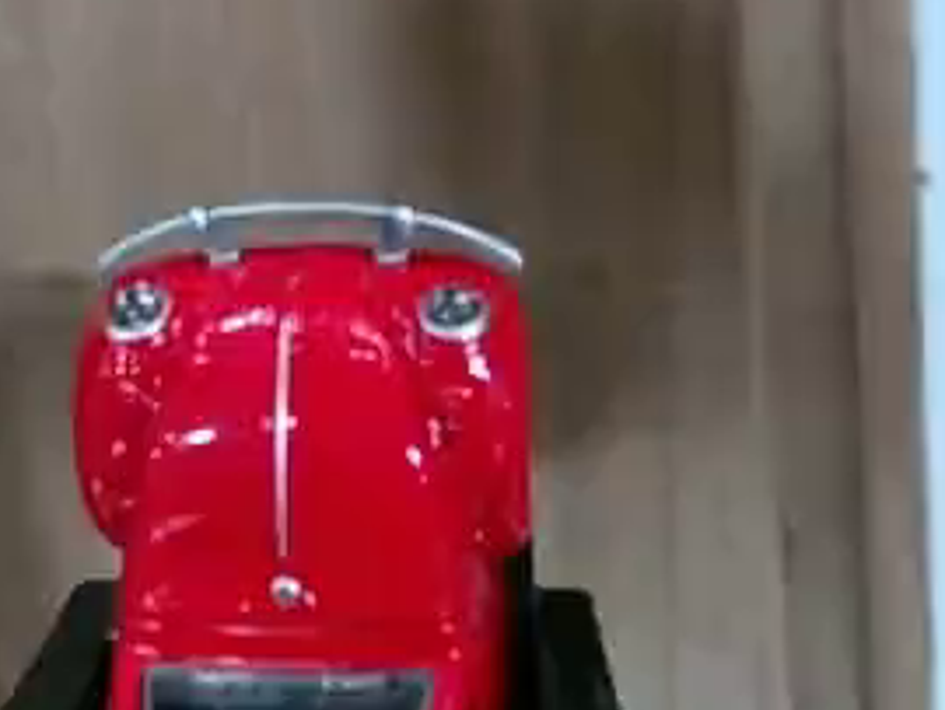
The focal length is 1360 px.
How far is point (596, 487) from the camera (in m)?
0.195
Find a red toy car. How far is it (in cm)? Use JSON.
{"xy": [302, 421], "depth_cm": 12.7}
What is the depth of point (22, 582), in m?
0.210
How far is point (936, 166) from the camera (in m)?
0.119
